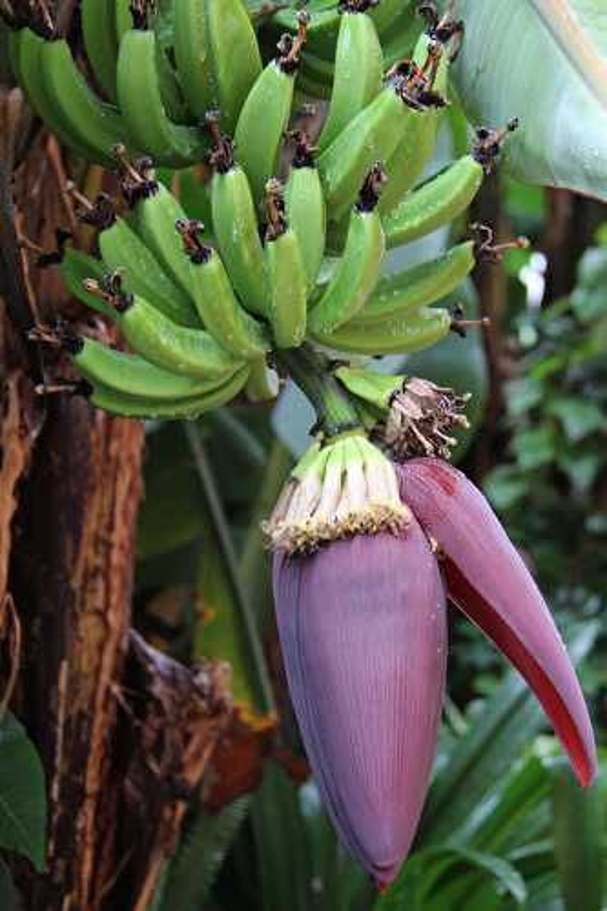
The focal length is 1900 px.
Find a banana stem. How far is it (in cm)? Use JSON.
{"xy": [321, 388], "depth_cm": 117.8}
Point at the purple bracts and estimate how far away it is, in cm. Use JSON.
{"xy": [369, 682], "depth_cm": 104.5}
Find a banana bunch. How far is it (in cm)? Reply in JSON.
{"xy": [254, 279], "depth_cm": 116.2}
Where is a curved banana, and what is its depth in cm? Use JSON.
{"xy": [237, 226], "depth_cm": 114.4}
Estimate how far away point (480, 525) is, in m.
1.100
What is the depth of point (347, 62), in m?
1.197
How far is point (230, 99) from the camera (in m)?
1.231
